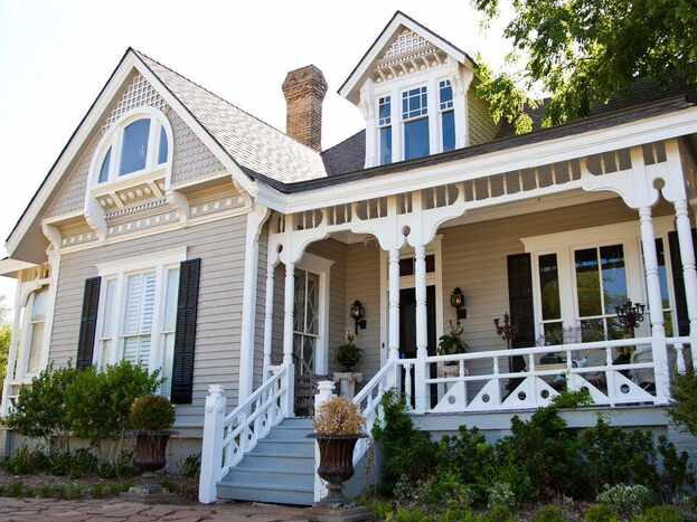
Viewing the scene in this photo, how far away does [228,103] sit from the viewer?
46.6ft

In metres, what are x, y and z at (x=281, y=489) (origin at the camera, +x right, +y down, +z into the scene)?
(-0.81, 2.78, 8.07)

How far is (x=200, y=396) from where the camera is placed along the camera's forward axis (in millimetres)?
10748

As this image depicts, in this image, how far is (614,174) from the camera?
7.79 m

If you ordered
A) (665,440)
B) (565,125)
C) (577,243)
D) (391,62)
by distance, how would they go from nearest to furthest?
(665,440)
(565,125)
(577,243)
(391,62)

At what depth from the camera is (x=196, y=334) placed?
36.1ft

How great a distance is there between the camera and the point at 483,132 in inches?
472

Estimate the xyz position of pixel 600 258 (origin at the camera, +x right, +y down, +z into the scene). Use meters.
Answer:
(3.86, -0.03, 9.88)

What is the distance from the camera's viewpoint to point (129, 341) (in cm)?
1218

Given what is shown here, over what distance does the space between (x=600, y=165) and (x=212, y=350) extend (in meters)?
6.56

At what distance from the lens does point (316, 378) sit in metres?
11.0

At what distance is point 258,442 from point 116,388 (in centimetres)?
267

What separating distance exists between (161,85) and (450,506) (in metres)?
9.21

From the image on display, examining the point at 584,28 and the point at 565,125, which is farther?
the point at 584,28

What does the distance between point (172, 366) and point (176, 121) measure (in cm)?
443

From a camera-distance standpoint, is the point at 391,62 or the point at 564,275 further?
the point at 391,62

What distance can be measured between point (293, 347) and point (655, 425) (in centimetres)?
585

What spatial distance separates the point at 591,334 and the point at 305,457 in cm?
452

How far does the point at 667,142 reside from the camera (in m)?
7.44

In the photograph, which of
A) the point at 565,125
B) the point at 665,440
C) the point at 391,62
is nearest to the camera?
the point at 665,440

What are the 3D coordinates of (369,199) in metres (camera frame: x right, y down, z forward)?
(0.31, -0.90, 9.55)

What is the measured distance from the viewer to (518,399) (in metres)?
7.81
